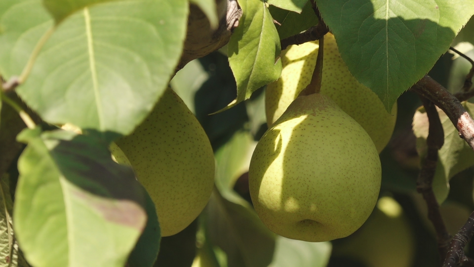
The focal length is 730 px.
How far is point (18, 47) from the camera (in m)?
0.321
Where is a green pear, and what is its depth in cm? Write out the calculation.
Pixel: (315, 172)
Edges: (309, 240), (321, 95)
Apparent span = √((321 - 309)² + (240 - 95)²) = 145 px
Real span ≈ 8.0 cm
Depth = focal length · real span / apparent span = 730 · 8.0 / 145 = 40.3 cm
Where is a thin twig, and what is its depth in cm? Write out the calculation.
Pixel: (429, 176)
Edges: (428, 100), (441, 260)
Apparent span = √((441 - 428)² + (260 - 100)²) = 161 px
Real span ≈ 10.9 cm
Depth = focal length · real span / apparent span = 730 · 10.9 / 161 = 49.4 cm
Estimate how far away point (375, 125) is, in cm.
45.6
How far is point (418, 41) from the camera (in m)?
0.393
